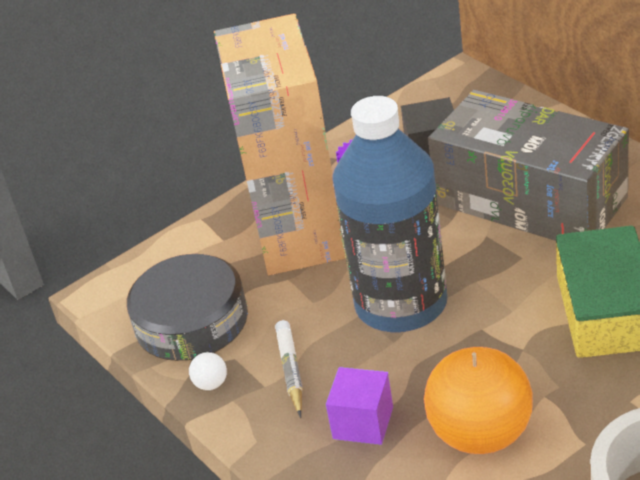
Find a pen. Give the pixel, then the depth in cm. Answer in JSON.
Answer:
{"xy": [290, 364], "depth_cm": 91.4}

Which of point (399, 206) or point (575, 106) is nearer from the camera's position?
point (399, 206)

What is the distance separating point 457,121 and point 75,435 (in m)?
1.093

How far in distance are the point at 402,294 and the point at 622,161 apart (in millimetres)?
205

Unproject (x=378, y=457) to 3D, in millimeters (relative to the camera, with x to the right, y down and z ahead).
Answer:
(38, 141, 853)

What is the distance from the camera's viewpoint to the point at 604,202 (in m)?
0.974

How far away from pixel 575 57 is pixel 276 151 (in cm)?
29.2

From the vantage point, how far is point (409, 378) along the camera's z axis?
0.902m

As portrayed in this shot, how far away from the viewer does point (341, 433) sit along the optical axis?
0.864 m

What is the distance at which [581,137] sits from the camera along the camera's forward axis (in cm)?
97.2

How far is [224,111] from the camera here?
8.263 feet

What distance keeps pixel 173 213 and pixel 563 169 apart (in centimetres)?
141.8

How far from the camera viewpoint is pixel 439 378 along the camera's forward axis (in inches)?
32.34

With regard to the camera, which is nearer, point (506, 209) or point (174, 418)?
point (174, 418)

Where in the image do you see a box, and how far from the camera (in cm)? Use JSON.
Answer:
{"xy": [282, 142], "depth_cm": 93.0}

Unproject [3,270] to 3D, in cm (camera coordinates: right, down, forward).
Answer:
(-51.6, 5.0, 214.5)

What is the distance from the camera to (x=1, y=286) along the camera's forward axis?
221.1 centimetres

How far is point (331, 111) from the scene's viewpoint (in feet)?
8.096
